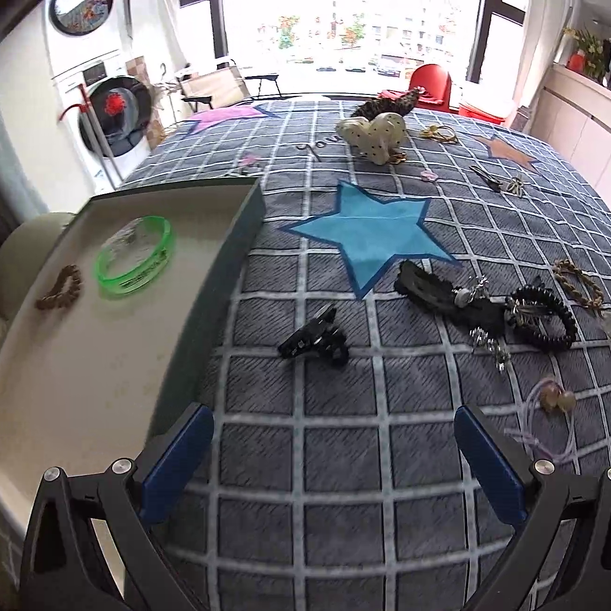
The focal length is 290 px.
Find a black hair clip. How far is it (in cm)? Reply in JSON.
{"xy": [320, 336], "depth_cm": 15.1}
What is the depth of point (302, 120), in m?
0.363
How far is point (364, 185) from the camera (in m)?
0.250
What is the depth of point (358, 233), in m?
0.215
